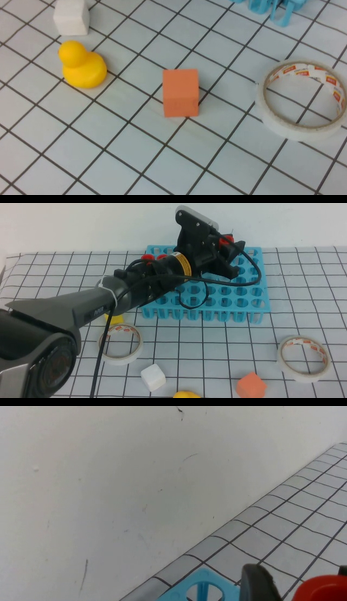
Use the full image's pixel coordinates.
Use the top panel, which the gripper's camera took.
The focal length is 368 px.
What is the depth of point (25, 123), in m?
0.397
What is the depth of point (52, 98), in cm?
41.3
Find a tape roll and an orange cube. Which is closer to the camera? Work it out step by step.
Tape roll: at (302, 94), depth: about 40.5 cm
Orange cube: at (182, 93), depth: about 36.6 cm
Depths: 36.6 < 40.5
Closer to the camera: orange cube
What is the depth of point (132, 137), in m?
0.385
